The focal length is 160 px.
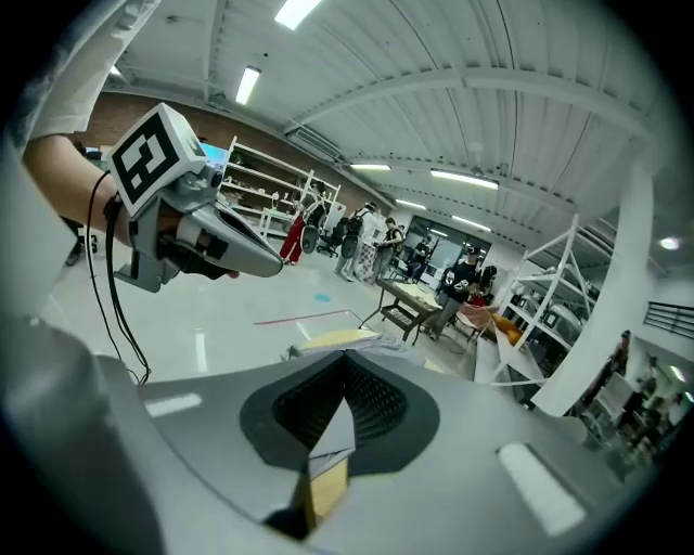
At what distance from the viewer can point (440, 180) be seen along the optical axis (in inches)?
134.50

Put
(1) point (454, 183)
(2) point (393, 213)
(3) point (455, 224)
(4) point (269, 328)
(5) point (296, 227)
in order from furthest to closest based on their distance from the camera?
(2) point (393, 213) → (3) point (455, 224) → (1) point (454, 183) → (5) point (296, 227) → (4) point (269, 328)

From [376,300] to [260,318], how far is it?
2014 millimetres

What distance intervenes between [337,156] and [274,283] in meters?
3.975

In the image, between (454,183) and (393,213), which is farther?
(393,213)

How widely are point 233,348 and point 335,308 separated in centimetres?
132.3

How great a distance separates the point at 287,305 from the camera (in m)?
1.778

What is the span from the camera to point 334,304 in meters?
2.229

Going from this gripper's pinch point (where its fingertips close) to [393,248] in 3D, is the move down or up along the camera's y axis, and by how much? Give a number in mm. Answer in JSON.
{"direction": "up", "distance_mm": 514}

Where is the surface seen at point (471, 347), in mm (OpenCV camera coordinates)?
(2248, 1394, 2378)

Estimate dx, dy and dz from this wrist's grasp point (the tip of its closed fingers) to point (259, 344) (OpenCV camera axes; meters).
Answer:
(-0.685, 0.531, 1.034)

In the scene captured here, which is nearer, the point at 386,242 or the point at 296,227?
the point at 296,227

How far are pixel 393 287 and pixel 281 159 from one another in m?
4.403

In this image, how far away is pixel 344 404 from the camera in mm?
288

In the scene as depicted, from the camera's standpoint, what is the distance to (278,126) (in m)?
3.194

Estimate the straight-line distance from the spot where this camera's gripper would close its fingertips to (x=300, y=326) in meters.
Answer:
1.581

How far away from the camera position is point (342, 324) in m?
1.831

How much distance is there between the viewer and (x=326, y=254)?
473.7 cm

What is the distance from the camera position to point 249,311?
1.421 meters

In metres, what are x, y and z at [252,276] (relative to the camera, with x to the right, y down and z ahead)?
(-1.269, 0.085, 2.005)

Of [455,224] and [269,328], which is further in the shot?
[455,224]

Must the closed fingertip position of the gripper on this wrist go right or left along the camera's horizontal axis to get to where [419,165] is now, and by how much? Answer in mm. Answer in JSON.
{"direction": "right", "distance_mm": 1572}

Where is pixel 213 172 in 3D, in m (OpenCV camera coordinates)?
(-0.130, -0.095, 0.118)

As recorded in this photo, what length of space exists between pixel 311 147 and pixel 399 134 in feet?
8.277

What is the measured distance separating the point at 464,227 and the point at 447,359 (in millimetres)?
4826

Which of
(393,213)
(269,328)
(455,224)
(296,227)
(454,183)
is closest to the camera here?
(269,328)

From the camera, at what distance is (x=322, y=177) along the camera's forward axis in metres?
4.684
